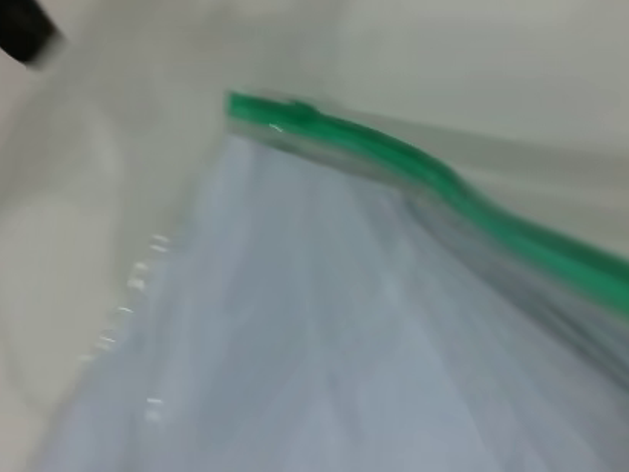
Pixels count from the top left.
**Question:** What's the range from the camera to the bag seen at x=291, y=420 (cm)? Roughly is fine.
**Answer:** Close to 30cm.

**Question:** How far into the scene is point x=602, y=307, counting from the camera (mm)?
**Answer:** It's about 251mm away.

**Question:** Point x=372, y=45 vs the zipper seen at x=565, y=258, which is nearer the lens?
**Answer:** Closer: the zipper seen at x=565, y=258

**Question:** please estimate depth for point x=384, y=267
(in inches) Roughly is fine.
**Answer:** About 12in from the camera.

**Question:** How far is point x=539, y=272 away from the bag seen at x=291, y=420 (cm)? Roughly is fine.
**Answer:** About 9cm.

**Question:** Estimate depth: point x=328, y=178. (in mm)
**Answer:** 336mm.

